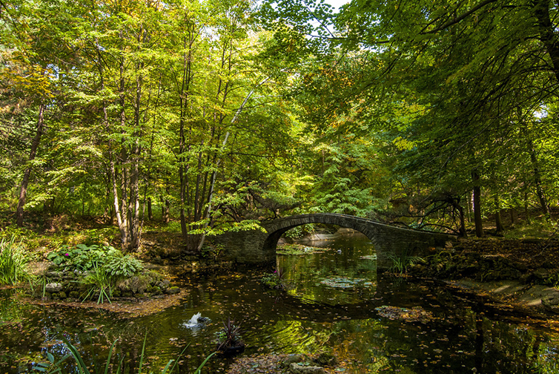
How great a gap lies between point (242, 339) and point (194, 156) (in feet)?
24.1

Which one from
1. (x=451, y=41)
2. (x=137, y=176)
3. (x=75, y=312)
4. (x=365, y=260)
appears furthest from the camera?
(x=365, y=260)

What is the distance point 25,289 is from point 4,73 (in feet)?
16.2

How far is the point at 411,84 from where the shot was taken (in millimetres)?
5849

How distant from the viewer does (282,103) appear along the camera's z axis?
12.1 meters

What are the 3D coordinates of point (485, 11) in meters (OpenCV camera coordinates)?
(3.37, -2.87, 4.96)

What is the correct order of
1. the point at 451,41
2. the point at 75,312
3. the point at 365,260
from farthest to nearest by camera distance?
1. the point at 365,260
2. the point at 75,312
3. the point at 451,41

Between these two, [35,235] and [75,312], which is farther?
[35,235]

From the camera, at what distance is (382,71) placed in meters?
4.89

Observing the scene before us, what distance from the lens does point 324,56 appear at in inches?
217

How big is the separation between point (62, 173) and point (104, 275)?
3672 mm

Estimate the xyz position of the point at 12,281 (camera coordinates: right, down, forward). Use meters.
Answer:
(-6.68, 2.37, 7.41)

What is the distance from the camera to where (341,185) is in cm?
1766

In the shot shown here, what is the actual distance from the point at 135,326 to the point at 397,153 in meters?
13.0

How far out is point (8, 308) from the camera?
6.06 metres

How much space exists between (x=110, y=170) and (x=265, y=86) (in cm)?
673

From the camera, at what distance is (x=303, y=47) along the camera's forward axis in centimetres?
534

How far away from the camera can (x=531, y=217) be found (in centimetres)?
1409

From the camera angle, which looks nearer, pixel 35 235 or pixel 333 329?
pixel 333 329

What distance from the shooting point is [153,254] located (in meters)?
11.0

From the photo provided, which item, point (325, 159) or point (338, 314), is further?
point (325, 159)

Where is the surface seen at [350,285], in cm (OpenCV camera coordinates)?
(229, 319, 968)

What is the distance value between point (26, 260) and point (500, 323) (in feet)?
37.3
